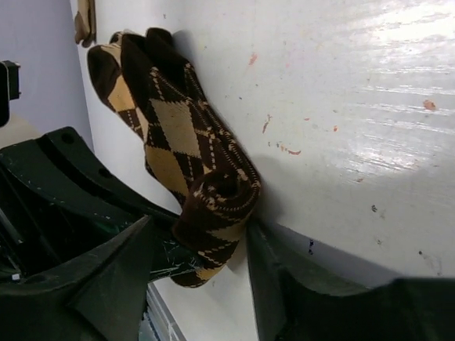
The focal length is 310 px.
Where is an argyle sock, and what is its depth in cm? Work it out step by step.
Position in the image: (189, 142)
Opposite edges: (136, 34), (228, 260)
Span in the image = √((228 - 136)² + (260 - 34)²) = 244 px
Physical span ≈ 13.7 cm
Distance = focal length · physical span / span in the image = 310 · 13.7 / 244 = 17.4 cm
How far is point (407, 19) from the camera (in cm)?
7.2
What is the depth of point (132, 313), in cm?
10.8
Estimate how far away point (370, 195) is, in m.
0.090
